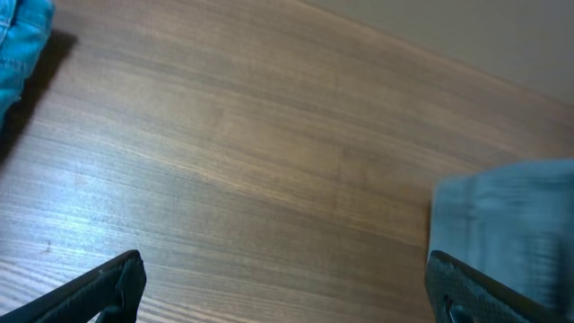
Q1. Compute the depth of the surface at column 161, row 257 in camera coordinates. Use cm.
A1. 27.2 centimetres

Q2. In this picture, how far from the camera is the surface at column 44, row 56 in cm?
A2. 33.2 centimetres

Q3. how far away is the surface at column 40, row 88 from the camera in this shot
Use cm.
A3. 31.3 centimetres

Q4. Tell me the distance between the camera and the surface at column 73, row 54. Use cm.
A4. 34.3 centimetres

